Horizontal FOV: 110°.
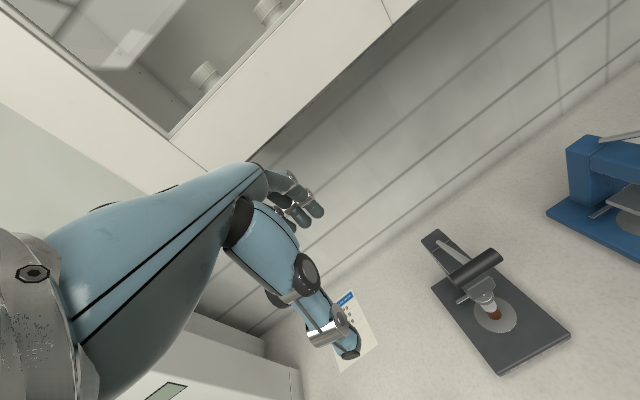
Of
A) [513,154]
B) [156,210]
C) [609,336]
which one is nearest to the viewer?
[156,210]

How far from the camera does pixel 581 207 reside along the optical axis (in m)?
0.539

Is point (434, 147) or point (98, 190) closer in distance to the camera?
point (98, 190)

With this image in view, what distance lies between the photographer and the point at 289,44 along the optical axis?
0.735ft

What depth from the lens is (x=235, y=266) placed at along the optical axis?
76.3cm

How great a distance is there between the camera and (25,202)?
53.9 cm

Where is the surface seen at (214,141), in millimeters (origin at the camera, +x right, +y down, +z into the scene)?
(-118, -65, 253)

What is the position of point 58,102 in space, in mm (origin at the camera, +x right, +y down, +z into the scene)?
(-241, -90, 209)

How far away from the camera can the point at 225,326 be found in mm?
832

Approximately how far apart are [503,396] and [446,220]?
1.504 ft

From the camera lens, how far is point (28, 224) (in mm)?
565

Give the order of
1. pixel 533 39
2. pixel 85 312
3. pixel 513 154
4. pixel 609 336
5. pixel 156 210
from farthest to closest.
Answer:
pixel 513 154 → pixel 533 39 → pixel 609 336 → pixel 156 210 → pixel 85 312

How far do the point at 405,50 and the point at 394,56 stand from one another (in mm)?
30

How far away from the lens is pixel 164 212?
2.62 inches

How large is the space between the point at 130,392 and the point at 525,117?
124.9 cm

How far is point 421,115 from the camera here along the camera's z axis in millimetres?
638

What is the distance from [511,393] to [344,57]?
2.217 ft

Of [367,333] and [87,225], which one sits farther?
[367,333]

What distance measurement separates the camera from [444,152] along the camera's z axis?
71.5 cm

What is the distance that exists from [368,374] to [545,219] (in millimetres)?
632

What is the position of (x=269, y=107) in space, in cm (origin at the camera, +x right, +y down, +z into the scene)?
(-5.5, -10.1, 24.8)

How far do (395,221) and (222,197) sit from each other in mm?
790

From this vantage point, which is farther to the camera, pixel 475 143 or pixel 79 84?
pixel 475 143
